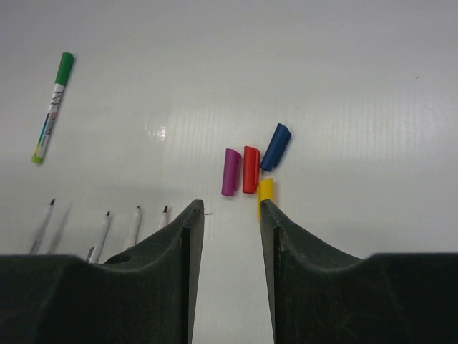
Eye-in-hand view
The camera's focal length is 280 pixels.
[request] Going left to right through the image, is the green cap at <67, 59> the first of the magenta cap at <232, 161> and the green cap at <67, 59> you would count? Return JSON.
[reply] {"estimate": "yes"}
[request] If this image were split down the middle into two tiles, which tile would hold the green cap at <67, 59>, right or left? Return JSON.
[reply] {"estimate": "left"}
